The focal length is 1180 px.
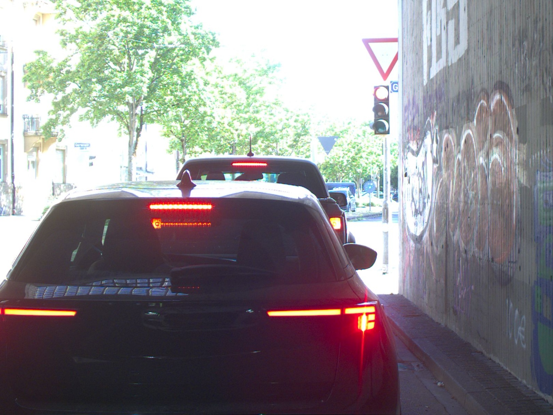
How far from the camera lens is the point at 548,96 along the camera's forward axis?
7.93 metres

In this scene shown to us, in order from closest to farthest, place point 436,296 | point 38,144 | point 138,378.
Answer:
point 138,378, point 436,296, point 38,144

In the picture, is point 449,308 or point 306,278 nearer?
point 306,278

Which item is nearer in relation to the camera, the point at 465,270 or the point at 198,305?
the point at 198,305

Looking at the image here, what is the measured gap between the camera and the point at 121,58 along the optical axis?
60632 mm

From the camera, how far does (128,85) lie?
54439 millimetres

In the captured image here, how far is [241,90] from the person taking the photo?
66057 mm

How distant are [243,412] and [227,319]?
384 mm

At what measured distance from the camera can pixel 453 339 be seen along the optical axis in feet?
36.7

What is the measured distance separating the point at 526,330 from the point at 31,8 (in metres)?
56.0

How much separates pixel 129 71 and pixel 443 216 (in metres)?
49.5

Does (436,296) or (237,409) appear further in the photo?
(436,296)

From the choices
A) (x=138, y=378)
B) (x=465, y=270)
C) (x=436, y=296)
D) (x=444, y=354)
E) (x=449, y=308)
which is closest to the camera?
(x=138, y=378)

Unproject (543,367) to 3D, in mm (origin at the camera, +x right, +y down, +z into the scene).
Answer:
(1831, 1087, 8110)

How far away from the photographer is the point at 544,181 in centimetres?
811

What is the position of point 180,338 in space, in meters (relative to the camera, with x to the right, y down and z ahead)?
(-0.35, 0.47, 4.29)

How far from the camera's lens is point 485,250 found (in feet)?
33.7

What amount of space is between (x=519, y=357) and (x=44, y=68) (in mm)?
49499

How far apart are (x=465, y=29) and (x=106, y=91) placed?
43119 millimetres

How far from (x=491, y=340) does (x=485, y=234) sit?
3.09 ft

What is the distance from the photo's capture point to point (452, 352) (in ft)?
34.1

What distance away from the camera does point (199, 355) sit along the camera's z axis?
4.29 metres

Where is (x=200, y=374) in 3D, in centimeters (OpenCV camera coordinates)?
(-27, 59, 426)
